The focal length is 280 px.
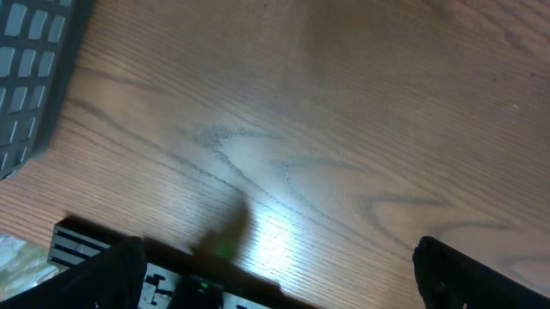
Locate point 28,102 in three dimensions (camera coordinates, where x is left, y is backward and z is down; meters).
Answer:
(0.252, -0.280, -0.054)

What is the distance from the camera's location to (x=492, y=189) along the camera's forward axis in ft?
1.090

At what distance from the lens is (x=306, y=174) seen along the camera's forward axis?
340 mm

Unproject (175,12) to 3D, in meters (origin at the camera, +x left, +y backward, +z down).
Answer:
(0.112, -0.305, -0.158)

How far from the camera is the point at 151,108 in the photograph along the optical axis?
33.1 centimetres

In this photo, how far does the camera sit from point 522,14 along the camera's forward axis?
28.9 cm

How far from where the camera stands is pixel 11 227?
376 mm

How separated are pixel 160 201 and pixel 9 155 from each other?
0.157 m

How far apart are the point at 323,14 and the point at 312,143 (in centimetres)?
14.2

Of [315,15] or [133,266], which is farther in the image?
[315,15]

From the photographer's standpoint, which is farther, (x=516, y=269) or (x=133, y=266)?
(x=516, y=269)

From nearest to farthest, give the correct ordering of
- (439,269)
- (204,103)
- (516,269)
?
(439,269) → (204,103) → (516,269)

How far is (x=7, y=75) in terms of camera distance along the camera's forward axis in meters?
0.242

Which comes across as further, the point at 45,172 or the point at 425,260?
the point at 45,172

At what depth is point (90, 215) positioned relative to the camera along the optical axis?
36.7 centimetres

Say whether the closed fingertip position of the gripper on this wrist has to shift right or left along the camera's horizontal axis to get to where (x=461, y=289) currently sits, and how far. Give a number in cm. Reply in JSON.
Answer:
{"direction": "right", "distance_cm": 4.6}

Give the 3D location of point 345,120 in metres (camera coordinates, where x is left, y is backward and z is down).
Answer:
(-0.079, -0.323, -0.040)

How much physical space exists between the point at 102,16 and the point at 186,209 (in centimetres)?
24.3

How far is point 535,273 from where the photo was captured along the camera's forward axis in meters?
0.354

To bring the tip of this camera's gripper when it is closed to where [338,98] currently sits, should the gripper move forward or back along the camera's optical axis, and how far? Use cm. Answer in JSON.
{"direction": "forward", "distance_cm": 22.2}

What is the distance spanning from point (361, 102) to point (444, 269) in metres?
0.264

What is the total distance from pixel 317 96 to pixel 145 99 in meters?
0.202

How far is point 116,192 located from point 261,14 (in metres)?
0.283

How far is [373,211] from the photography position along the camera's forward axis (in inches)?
13.65

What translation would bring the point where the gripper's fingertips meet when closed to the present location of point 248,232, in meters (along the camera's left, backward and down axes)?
(0.036, -0.266, 0.066)

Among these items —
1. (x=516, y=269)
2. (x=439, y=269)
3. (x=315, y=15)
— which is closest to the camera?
(x=439, y=269)

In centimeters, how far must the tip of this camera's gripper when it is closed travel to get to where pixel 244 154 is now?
24.8
